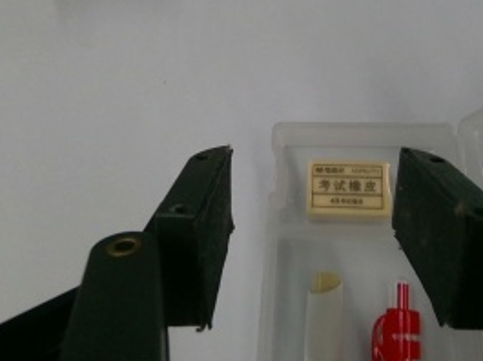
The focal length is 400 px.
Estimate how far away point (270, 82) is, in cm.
19.4
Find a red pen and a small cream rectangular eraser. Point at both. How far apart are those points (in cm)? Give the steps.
Red pen: pixel (394, 330), depth ≈ 13.6 cm
Small cream rectangular eraser: pixel (350, 190), depth ≈ 15.3 cm
Offset across the image ≈ 4.8 cm
Depth offset = 15.3 − 13.6 = 1.7 cm
Distance = √(offset across the image² + depth offset²) = √(4.8² + 1.7²) = 5.1 cm
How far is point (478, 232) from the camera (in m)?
0.068
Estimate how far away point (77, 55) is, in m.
0.214
